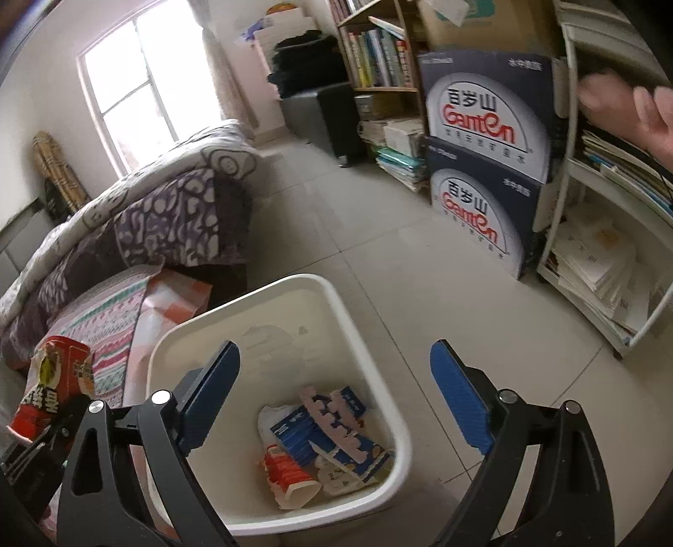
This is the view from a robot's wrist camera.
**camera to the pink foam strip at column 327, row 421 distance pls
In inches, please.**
Roughly 13.3 in

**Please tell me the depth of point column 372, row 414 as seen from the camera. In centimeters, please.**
Roughly 36.4 cm

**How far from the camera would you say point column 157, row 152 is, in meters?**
Roughly 1.942 m

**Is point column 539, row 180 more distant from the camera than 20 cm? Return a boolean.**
True

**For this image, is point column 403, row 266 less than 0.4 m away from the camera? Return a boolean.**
False

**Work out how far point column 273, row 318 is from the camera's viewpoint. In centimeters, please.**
Roughly 28.3 cm

